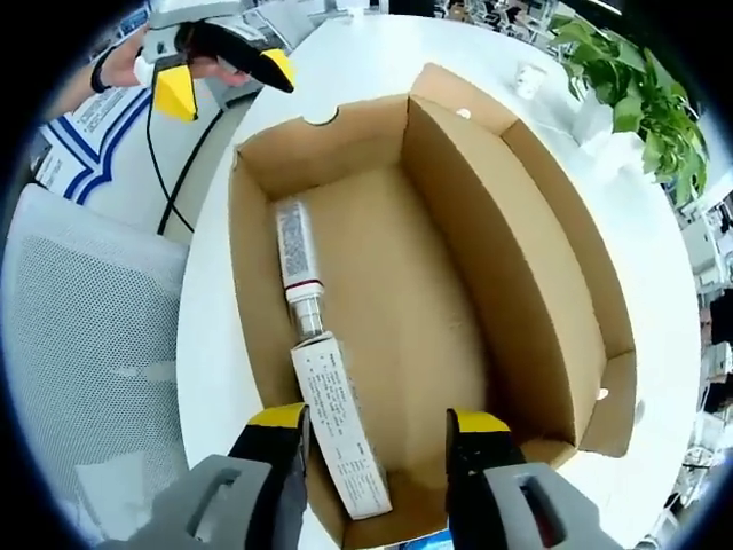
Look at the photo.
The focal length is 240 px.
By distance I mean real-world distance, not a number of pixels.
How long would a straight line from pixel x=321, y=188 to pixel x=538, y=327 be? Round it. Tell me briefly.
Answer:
~23 cm
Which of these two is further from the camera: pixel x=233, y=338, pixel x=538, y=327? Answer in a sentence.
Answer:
It would be pixel x=233, y=338.
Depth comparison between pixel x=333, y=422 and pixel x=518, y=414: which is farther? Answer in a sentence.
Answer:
Pixel x=518, y=414, it's more distant.
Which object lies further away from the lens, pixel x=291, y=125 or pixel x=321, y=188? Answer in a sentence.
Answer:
Pixel x=321, y=188, it's more distant.
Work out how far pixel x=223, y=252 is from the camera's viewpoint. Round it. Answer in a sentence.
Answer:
It's roughly 22 cm from the lens.
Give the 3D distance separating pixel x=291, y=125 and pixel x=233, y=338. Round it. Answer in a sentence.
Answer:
I'd say 19 cm.
